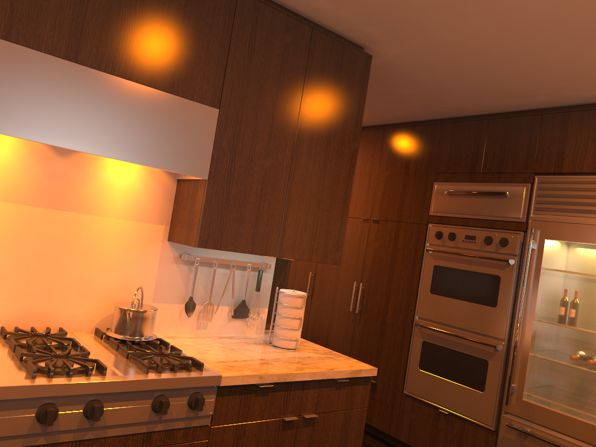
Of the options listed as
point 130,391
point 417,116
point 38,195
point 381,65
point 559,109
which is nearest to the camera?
point 130,391

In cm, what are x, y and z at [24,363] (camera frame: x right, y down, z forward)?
(-92, 47, 172)

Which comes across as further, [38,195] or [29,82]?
[38,195]

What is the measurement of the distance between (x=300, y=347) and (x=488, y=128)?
2115mm

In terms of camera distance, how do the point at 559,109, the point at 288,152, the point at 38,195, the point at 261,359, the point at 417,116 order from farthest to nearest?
the point at 417,116
the point at 559,109
the point at 288,152
the point at 261,359
the point at 38,195

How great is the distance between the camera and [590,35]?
2332mm

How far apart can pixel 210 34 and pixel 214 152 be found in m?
0.51

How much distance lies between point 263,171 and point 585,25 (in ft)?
5.11

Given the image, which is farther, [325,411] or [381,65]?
[381,65]

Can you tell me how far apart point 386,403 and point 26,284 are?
2.86 m

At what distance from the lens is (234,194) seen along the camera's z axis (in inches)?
93.6

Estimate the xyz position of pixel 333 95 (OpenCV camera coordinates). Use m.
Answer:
(0.18, -0.67, 2.71)

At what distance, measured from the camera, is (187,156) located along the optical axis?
221 centimetres

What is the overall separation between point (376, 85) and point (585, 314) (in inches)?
75.8

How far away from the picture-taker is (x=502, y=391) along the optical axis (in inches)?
132

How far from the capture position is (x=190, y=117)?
7.26ft

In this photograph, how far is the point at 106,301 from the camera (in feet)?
7.72

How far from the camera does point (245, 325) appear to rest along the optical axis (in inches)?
112

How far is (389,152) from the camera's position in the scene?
4.38 metres

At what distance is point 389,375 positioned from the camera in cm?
405

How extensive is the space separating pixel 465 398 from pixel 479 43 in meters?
2.30

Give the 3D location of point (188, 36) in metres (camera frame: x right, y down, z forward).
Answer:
(-0.46, -0.79, 2.18)

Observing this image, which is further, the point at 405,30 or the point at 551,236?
the point at 551,236
